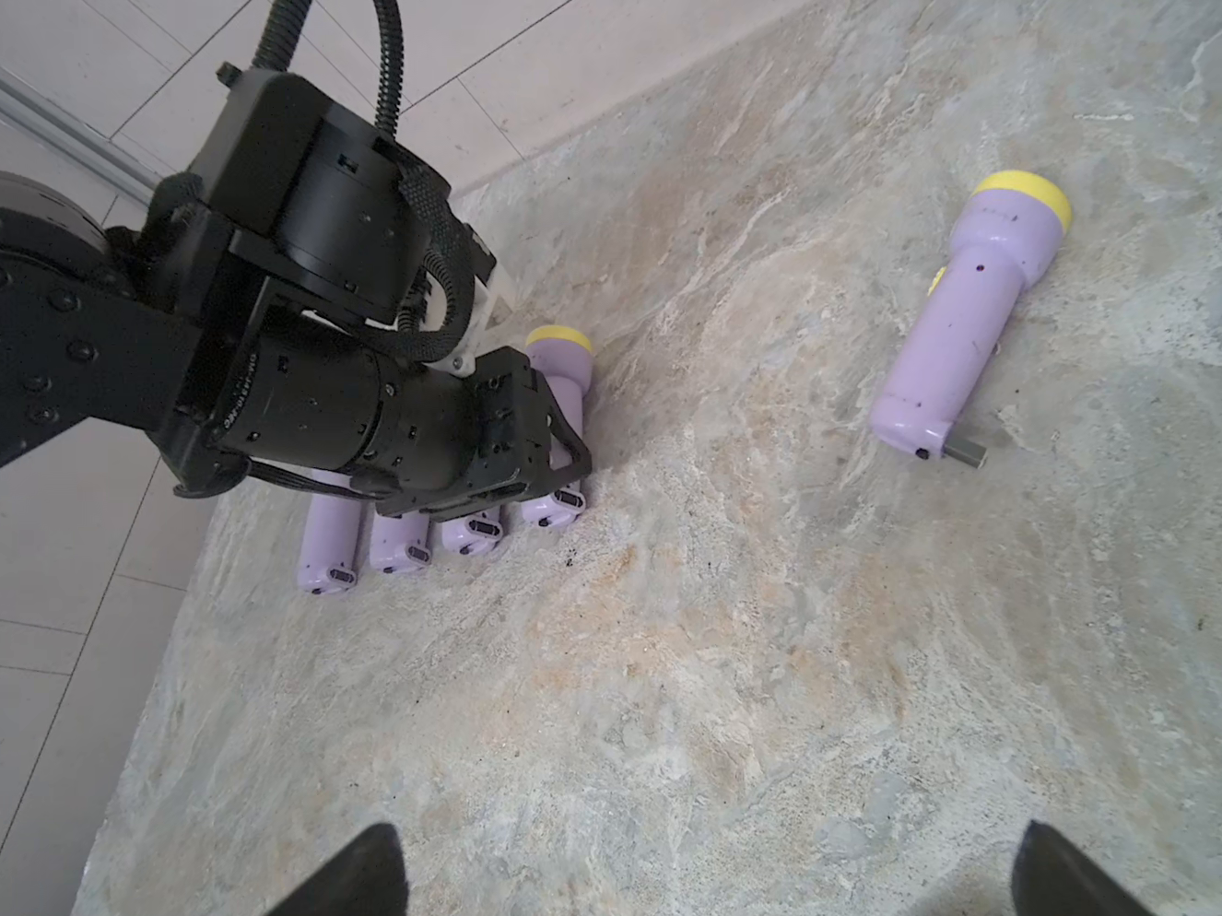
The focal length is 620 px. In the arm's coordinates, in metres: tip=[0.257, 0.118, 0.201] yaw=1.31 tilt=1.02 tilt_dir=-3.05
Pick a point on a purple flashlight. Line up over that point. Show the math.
Purple flashlight: at (1013, 224)
Where the gripper would land: (943, 841)
Gap right in the image ~ 0.076 m
Gap up in the image ~ 0.231 m
Image right, in the arm's axes = (cos(yaw), sin(yaw)) = (cos(1.31), sin(1.31)) = (0.258, 0.966)
Image up, in the arm's axes = (-sin(yaw), cos(yaw)) = (-0.966, 0.258)
Move = gap right * image right + gap up * image up = 0.076 * (0.258, 0.966) + 0.231 * (-0.966, 0.258) = (-0.204, 0.133) m
Goal = tip + move = (0.257, 0.118) + (-0.204, 0.133) = (0.053, 0.251) m
Distance to move = sqrt((-0.204)**2 + 0.133**2) = 0.244 m
Lined up before moving (within 0.02 m)? 0.244 >= 0.02, so no
